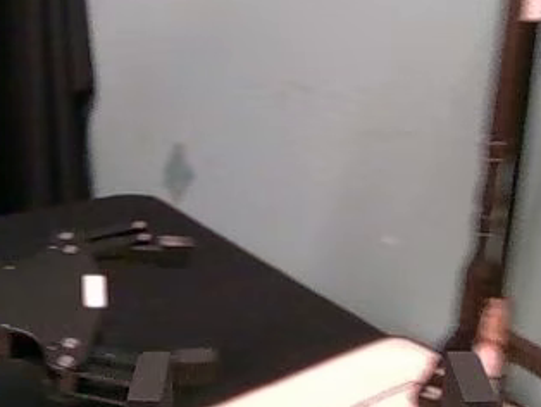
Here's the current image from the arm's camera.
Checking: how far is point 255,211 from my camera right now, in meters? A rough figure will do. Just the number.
0.73
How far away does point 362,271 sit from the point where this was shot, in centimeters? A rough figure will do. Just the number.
61
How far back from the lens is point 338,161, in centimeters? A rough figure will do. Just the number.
61
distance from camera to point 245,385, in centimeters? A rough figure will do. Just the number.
48
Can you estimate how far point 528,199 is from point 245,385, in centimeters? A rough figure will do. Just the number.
23
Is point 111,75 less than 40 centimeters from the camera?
Nope.
